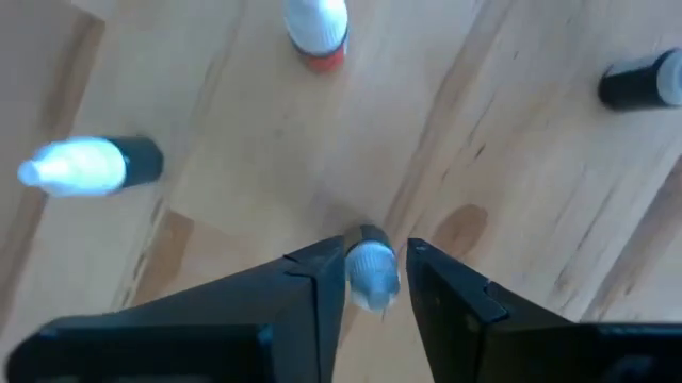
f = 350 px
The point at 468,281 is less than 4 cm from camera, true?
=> no
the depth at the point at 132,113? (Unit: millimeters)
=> 131 mm
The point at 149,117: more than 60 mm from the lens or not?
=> yes
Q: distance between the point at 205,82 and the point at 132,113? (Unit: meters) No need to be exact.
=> 0.03 m
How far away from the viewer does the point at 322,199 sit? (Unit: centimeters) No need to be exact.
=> 14 cm
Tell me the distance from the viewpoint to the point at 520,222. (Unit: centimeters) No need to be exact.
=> 14 cm
